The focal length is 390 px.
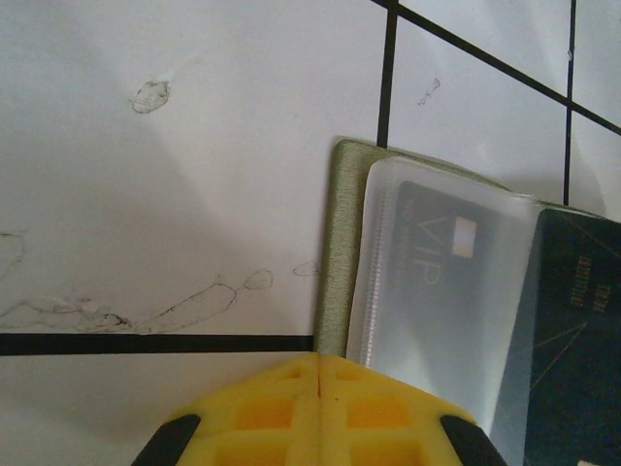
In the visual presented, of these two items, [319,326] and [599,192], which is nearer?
[319,326]

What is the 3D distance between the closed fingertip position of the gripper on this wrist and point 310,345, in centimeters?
0.8

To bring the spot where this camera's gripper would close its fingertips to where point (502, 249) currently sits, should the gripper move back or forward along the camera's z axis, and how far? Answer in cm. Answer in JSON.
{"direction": "forward", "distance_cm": 2.8}

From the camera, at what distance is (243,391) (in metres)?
0.072

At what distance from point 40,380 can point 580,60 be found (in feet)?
0.732

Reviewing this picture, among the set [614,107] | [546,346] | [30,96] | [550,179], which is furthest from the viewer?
[614,107]

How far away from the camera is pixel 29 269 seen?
2.74 inches

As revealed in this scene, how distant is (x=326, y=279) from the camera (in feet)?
0.324

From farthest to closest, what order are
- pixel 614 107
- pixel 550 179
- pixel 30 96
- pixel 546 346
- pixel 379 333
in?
pixel 614 107, pixel 550 179, pixel 546 346, pixel 379 333, pixel 30 96

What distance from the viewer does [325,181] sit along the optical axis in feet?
0.333

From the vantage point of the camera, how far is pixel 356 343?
9.7 centimetres

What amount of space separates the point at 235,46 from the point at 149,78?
0.022 m

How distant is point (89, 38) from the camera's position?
0.248 feet

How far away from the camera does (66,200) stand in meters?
0.073

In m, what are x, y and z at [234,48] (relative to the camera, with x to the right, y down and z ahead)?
(-0.018, -0.044, 0.090)

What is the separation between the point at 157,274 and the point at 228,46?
0.180 ft

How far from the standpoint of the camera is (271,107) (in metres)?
0.094

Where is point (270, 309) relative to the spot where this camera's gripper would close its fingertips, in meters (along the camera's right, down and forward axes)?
(-0.011, -0.016, -0.001)

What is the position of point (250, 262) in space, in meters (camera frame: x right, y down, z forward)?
(-0.014, 0.006, 0.091)

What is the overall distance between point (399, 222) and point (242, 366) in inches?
2.08

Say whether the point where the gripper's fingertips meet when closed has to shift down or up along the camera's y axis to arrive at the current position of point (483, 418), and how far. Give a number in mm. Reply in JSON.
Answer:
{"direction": "down", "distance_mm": 26}

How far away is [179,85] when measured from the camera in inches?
3.30

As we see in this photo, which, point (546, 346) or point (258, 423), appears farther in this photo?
point (546, 346)

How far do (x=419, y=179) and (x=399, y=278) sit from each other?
0.090ft

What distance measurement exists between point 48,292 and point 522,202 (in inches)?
5.30

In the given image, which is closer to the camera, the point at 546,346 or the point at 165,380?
the point at 165,380

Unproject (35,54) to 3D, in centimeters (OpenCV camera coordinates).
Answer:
(-5.1, -3.4, 7.1)
